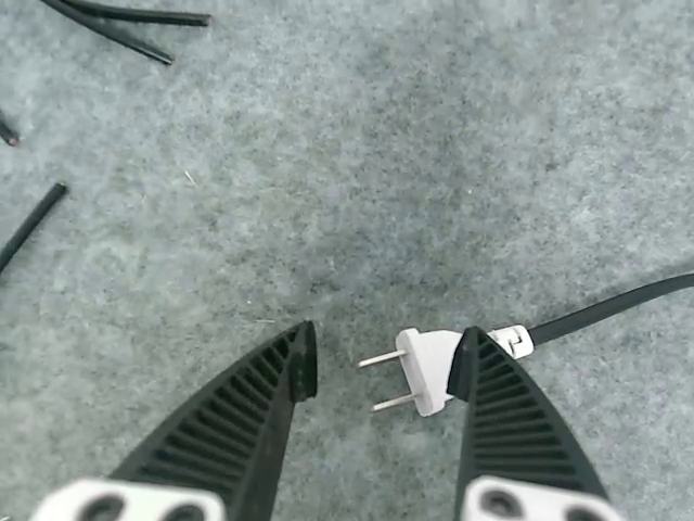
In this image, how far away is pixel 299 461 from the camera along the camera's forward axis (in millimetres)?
149

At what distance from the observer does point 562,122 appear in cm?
17.3

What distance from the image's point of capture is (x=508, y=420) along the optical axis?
3.98 inches

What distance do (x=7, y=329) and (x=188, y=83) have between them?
0.319ft

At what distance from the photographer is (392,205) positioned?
164 mm

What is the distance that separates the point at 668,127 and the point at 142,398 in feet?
0.65

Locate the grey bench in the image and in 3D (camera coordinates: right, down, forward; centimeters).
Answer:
(434,163), at (2.6, -3.3, 16.7)

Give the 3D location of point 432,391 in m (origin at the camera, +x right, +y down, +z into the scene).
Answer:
(0.021, 0.037, 0.139)

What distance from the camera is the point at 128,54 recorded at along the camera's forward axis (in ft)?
0.55

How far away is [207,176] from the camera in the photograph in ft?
0.53

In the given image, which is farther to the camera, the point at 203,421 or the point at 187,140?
the point at 187,140

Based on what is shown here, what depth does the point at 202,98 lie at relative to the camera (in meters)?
0.17

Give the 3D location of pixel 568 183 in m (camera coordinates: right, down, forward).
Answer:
(0.072, -0.026, 0.169)

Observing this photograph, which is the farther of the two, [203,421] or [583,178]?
[583,178]

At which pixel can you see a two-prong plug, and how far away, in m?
(425,371), 0.140 m

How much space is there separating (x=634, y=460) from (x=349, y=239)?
11.4 centimetres

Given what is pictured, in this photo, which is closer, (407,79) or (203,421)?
(203,421)

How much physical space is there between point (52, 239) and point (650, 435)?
7.87 inches

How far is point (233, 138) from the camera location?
165 millimetres
